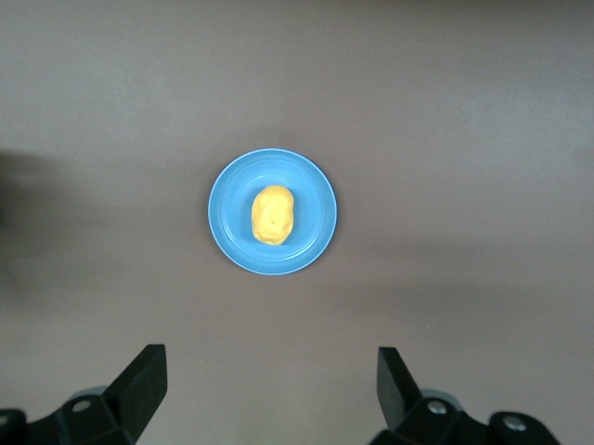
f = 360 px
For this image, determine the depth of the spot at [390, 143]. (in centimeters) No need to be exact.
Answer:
56cm.
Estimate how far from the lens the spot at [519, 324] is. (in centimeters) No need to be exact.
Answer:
That's 61cm.
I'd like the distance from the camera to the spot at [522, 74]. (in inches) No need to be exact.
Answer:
About 21in.
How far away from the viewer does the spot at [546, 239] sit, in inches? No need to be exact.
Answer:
It's about 23in away.
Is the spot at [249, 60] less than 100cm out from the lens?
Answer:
yes
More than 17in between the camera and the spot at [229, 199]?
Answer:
yes
